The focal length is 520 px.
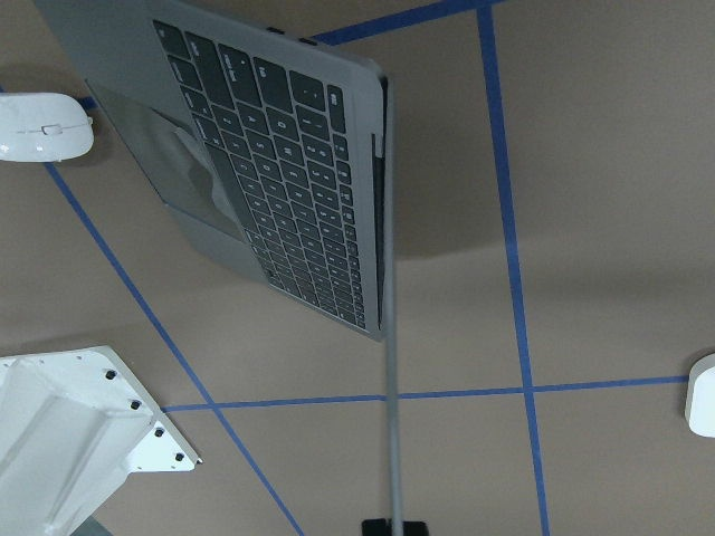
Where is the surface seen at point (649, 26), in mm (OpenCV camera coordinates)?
(190, -159, 336)

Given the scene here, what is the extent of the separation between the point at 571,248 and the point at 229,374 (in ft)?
1.367

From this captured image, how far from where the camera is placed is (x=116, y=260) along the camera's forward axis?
544 mm

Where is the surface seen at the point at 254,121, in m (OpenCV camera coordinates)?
(-0.054, -0.079, 0.274)

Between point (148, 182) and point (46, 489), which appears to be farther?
point (46, 489)

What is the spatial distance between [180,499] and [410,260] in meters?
0.652

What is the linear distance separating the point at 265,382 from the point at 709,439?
51.2 cm

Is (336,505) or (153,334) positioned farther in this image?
(336,505)

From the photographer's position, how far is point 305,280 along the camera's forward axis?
1.387ft

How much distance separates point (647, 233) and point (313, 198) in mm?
296

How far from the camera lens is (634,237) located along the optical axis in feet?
1.423

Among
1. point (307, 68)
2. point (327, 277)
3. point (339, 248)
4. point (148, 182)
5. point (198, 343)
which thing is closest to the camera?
point (307, 68)

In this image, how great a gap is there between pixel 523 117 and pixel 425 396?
34.5cm

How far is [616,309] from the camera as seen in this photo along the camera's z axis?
1.587 feet

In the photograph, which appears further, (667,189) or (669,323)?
(669,323)

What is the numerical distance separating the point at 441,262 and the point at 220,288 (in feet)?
0.766

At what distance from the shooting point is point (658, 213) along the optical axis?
41.7 centimetres

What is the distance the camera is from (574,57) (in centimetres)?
35.5

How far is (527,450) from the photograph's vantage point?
2.096ft

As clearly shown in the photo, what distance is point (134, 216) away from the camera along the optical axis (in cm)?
50.3

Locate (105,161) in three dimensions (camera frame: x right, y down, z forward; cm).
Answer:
(-22.7, -9.8, 46.7)

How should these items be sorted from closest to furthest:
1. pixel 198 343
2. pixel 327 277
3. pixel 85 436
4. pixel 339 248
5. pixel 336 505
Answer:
pixel 339 248 < pixel 327 277 < pixel 198 343 < pixel 85 436 < pixel 336 505

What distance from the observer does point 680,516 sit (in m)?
0.677
